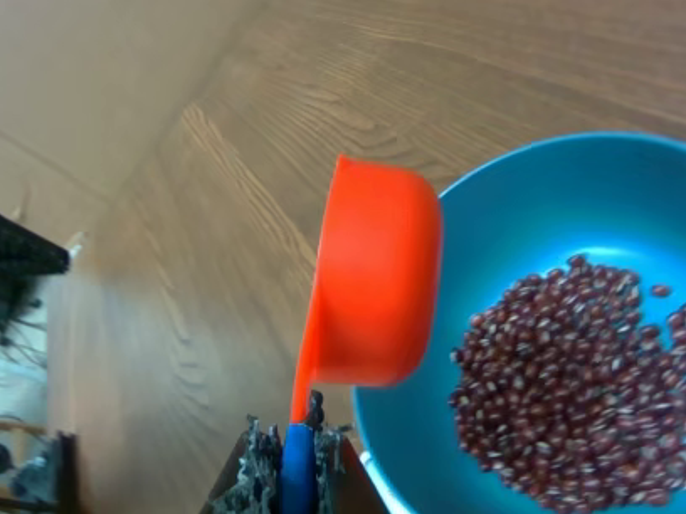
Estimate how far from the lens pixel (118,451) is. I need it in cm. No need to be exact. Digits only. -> 55
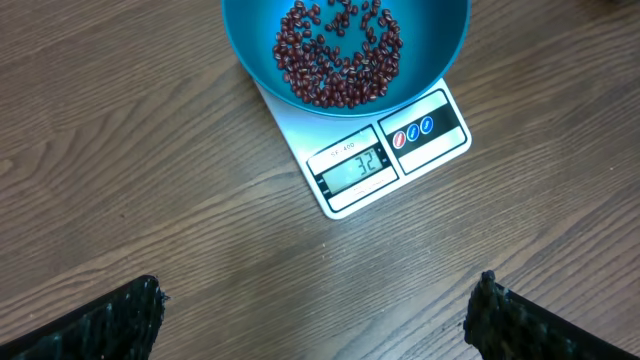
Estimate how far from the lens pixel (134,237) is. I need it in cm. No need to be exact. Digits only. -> 30
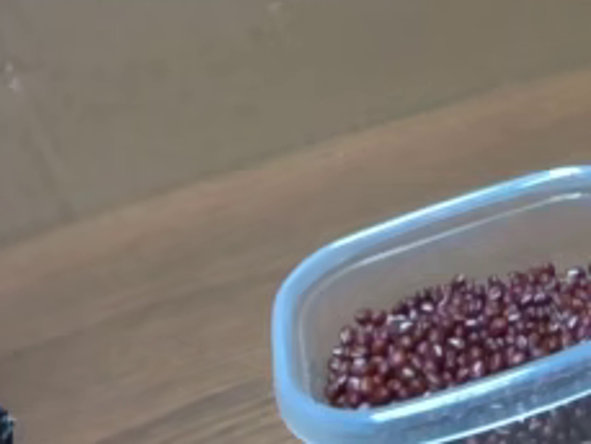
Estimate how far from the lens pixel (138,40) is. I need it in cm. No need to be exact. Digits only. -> 60
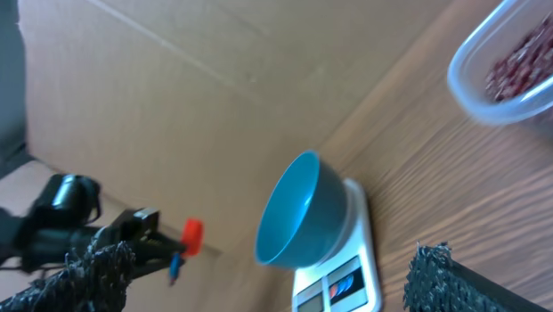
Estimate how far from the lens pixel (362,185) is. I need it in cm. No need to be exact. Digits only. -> 44
